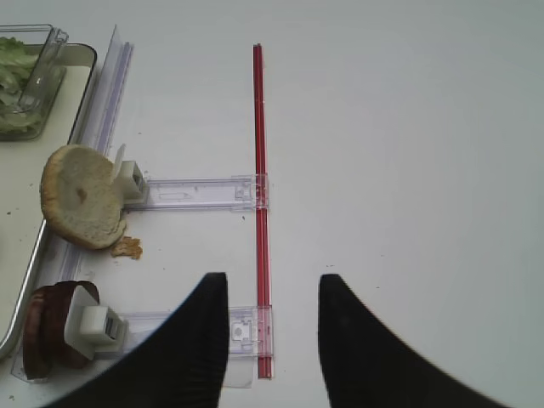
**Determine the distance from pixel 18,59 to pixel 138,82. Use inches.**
4.9in

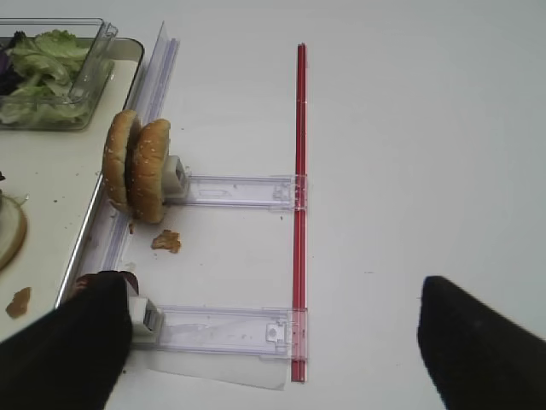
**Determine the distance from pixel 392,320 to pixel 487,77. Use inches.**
13.0in

